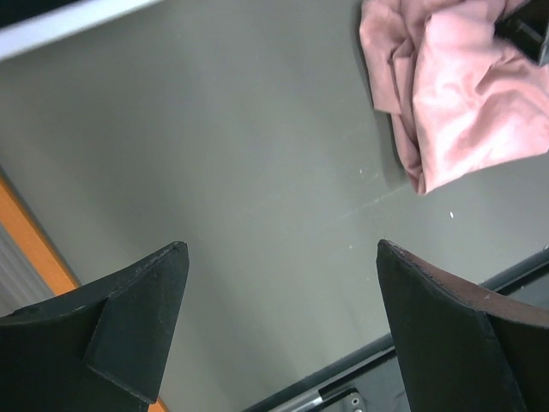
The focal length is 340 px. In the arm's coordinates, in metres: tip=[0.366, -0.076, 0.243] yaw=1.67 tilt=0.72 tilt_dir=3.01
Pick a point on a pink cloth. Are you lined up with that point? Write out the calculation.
Pink cloth: pixel (466, 99)
Going straight down, the gripper lands at: (242, 188)
Error right in the image ~ 0.224 m
Error up in the image ~ 0.092 m
Image right, in the arm's axes = (cos(yaw), sin(yaw)) = (cos(1.67), sin(1.67)) = (-0.099, 0.995)
Image up, in the arm's axes = (-sin(yaw), cos(yaw)) = (-0.995, -0.099)
Move = error right * image right + error up * image up = 0.224 * (-0.099, 0.995) + 0.092 * (-0.995, -0.099) = (-0.114, 0.214) m
Goal = tip + move = (0.366, -0.076) + (-0.114, 0.214) = (0.252, 0.138) m
Length of the move = sqrt((-0.114)**2 + 0.214**2) = 0.242 m
Lined up (within 0.02 m)? 0.242 >= 0.02, so no
